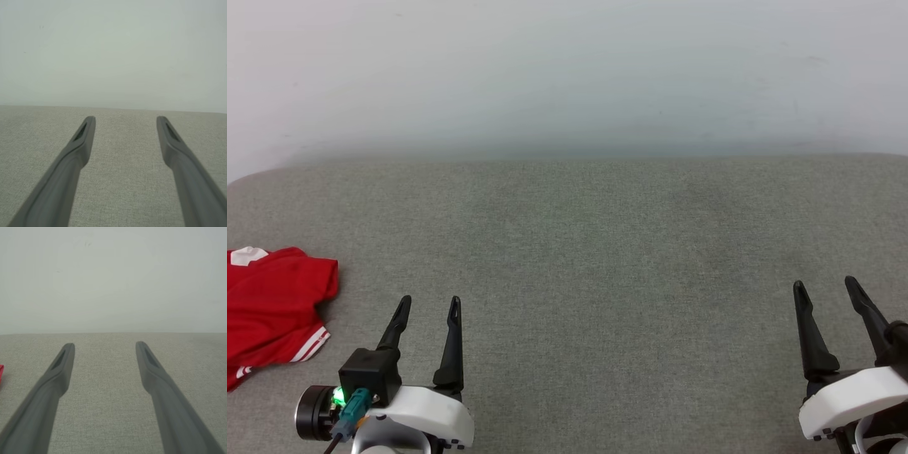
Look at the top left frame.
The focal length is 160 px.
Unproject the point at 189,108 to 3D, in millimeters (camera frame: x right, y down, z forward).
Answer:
(331, -21, 650)

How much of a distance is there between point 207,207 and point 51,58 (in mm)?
712

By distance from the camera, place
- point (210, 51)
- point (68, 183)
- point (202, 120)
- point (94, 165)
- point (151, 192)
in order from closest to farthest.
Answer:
1. point (68, 183)
2. point (151, 192)
3. point (94, 165)
4. point (202, 120)
5. point (210, 51)

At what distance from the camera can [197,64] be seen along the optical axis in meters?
0.556

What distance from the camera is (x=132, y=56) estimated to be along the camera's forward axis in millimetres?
585

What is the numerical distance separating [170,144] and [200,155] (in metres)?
0.273

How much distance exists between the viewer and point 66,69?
0.659 meters

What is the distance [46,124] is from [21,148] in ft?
0.309

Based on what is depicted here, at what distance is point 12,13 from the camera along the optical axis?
0.584 metres

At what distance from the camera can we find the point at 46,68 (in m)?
0.674

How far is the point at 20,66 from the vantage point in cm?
69.3

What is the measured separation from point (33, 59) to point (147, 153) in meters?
0.625

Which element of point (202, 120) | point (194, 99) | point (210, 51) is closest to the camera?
point (202, 120)

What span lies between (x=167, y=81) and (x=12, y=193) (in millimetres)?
584

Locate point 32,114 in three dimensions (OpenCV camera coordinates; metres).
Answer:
(-0.249, 0.004, 0.488)

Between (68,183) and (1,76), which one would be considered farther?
(1,76)

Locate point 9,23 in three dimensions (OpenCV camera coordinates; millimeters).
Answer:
(-408, -354, 606)

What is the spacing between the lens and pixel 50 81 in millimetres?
702

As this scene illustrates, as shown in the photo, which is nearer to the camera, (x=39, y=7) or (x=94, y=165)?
(x=94, y=165)

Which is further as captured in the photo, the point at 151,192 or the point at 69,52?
the point at 69,52

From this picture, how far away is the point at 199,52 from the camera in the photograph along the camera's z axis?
21.02 inches

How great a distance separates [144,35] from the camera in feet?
1.776

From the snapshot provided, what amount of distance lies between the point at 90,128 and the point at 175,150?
0.171 feet
